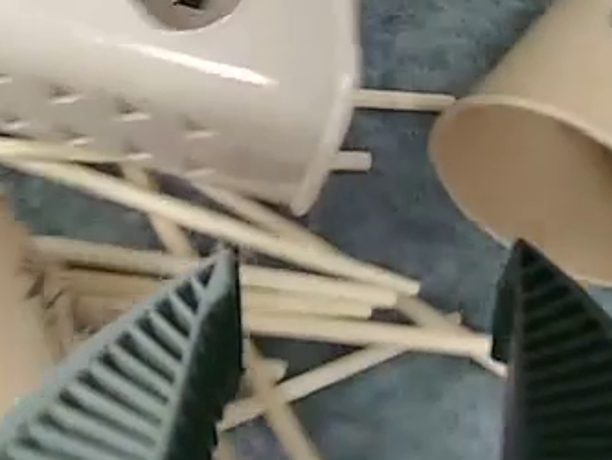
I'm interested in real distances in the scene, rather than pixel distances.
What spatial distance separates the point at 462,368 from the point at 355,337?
33 millimetres

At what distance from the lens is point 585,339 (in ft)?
0.35

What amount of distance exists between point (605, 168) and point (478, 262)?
0.175 feet

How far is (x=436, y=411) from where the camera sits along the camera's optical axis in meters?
0.24

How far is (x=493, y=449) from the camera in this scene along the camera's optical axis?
0.793 ft

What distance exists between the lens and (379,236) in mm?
253

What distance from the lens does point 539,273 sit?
0.12 m

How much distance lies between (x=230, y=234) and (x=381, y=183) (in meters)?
0.05

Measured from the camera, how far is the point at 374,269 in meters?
0.25

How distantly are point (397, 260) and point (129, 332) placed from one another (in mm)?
151

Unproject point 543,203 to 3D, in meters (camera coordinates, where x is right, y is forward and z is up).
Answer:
(0.075, 0.259, 0.008)

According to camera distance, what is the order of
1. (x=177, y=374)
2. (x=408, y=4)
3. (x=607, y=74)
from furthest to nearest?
(x=408, y=4) > (x=607, y=74) > (x=177, y=374)

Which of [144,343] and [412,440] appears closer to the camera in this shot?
[144,343]

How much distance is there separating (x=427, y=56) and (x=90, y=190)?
11.6 centimetres

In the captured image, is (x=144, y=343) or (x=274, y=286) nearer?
(x=144, y=343)

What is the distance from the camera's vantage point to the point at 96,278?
241mm

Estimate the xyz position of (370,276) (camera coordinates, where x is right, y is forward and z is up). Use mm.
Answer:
(19, 246, -14)

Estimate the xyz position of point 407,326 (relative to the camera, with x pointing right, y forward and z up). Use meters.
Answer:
(0.030, 0.247, -0.028)

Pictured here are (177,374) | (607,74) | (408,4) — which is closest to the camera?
(177,374)

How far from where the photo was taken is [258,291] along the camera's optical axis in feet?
0.81

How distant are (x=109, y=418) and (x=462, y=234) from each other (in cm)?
17.6

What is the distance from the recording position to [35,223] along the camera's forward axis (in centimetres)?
24.6

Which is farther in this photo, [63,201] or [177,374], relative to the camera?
[63,201]
